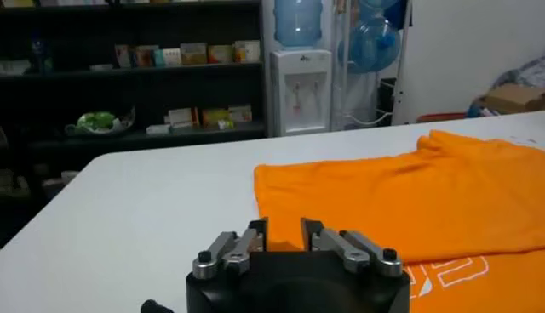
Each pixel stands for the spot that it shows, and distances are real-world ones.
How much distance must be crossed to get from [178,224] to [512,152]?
0.57 metres

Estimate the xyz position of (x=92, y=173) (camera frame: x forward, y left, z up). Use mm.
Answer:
(499, 329, -25)

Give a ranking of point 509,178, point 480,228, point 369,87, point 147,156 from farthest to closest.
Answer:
1. point 369,87
2. point 147,156
3. point 509,178
4. point 480,228

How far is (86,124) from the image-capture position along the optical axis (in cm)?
155.8

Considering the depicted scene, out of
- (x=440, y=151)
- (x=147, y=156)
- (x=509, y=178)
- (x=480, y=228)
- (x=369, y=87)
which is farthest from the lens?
(x=369, y=87)

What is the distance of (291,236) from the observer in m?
0.32

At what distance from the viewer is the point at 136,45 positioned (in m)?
1.67

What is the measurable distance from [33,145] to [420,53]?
248.6 cm

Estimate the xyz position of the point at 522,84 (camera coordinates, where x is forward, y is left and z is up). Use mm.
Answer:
(1982, -1770, 533)

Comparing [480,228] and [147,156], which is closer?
[480,228]

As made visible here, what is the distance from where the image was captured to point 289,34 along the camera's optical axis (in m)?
1.50

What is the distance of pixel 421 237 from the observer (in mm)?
314

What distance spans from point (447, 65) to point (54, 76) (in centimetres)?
247.1

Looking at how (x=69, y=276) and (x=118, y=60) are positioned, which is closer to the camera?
(x=69, y=276)

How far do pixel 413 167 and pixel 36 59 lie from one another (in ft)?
6.21

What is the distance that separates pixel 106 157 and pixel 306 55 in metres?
1.18

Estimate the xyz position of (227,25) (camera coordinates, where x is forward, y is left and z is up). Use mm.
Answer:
(1696, 289, 816)

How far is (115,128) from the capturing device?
1.57m

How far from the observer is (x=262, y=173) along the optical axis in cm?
45.9

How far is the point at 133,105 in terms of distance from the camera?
177.7 cm

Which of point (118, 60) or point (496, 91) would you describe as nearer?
point (118, 60)

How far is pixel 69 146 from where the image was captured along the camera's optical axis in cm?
154.9

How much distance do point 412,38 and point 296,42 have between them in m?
0.91
